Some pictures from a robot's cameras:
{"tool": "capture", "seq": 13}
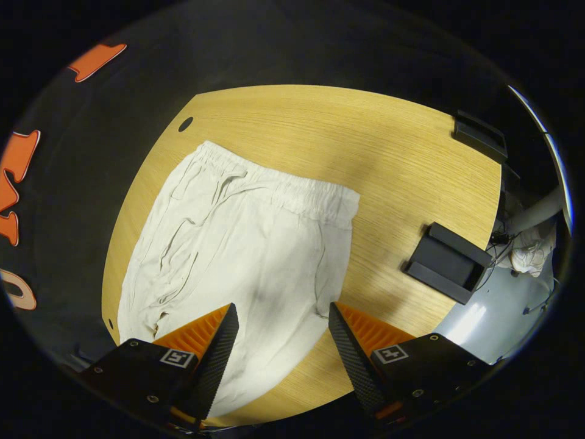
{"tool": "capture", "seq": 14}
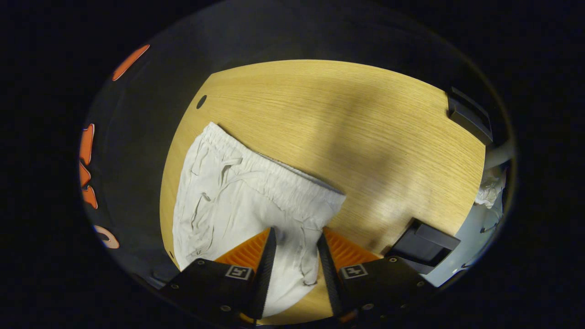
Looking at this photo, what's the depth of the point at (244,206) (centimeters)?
18.1 cm.

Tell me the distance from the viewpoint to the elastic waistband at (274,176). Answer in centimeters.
16.6 cm.

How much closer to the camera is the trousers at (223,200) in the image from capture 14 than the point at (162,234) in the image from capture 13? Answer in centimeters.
8.9 cm.

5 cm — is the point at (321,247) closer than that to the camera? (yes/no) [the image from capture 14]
No.

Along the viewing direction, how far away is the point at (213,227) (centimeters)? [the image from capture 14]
20.7 cm.

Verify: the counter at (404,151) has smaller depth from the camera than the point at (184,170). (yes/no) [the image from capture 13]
Yes.

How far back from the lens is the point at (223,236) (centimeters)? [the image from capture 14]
19.4 cm.

